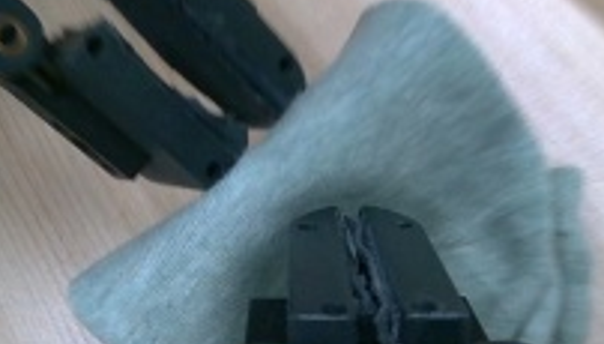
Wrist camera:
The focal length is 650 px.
[request] Length of the straight line joining the surface at column 264, row 177 and the surface at column 441, row 324?
[reply] approx. 3.5 cm
[request] Length of the straight line joining the surface at column 148, row 294 and the surface at column 363, row 174?
[reply] approx. 3.5 cm
[request] Length of the straight line joining the surface at column 300, row 267 and the surface at column 581, row 61?
[reply] approx. 10.4 cm
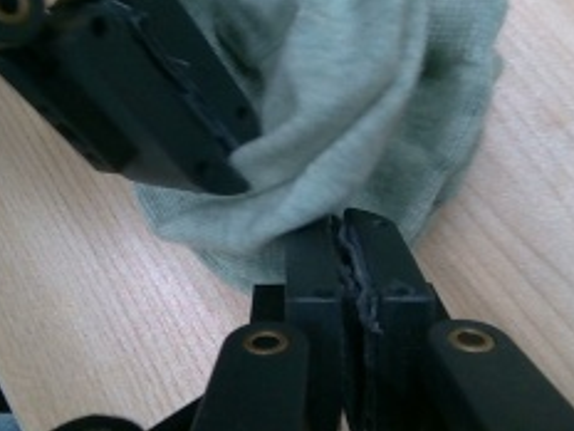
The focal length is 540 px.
[request] Length of the straight line joining the surface at column 293, row 97 and the surface at column 201, row 75?
[reply] approx. 1.6 cm
[request] Length of the straight line joining the surface at column 483, row 48 and the surface at column 223, row 209?
[reply] approx. 5.7 cm
[request] Length of the straight line joining the surface at column 21, row 209 and the surface at column 174, row 58?
[reply] approx. 7.6 cm
